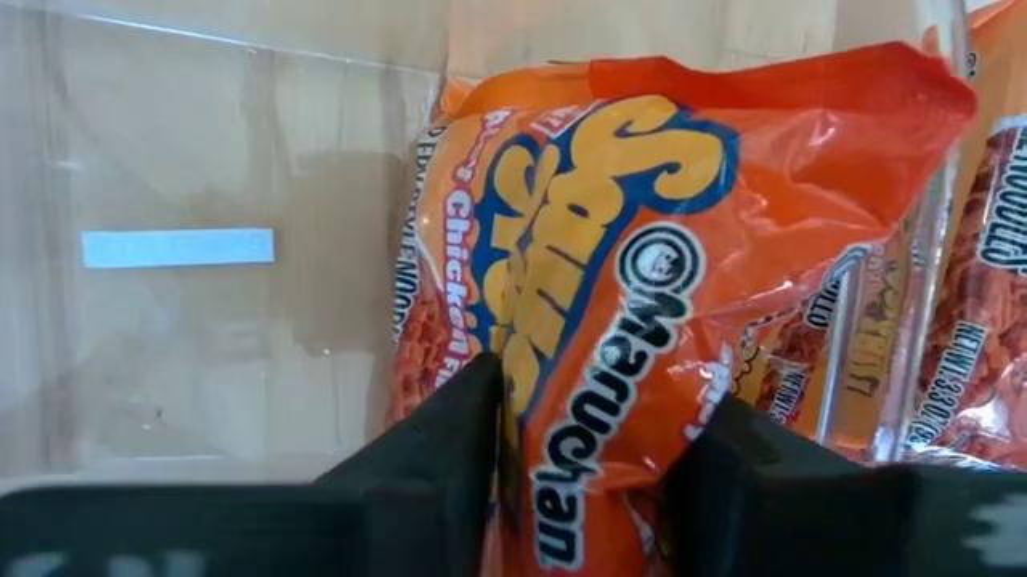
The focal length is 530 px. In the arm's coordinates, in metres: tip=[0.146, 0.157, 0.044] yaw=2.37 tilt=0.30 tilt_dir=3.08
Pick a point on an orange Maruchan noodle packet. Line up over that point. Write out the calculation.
Orange Maruchan noodle packet: pixel (644, 274)
Going straight down, the gripper lands at: (560, 378)
Gap right in the image ≈ -0.001 m
Gap up in the image ≈ 0.027 m
Image right, in the arm's axes = (cos(yaw), sin(yaw)) = (cos(2.37), sin(2.37)) = (-0.717, 0.697)
Image up, in the arm's axes = (-sin(yaw), cos(yaw)) = (-0.697, -0.717)
Move = gap right × image right + gap up × image up = -0.001 × (-0.717, 0.697) + 0.027 × (-0.697, -0.717) = (-0.018, -0.020) m
Goal = tip + move = (0.146, 0.157) + (-0.018, -0.020) = (0.128, 0.137) m
Distance to move = √((-0.018)² + (-0.020)²) = 0.027 m
Lined up to begin with (within 0.02 m)? 0.027 ≥ 0.02, so no
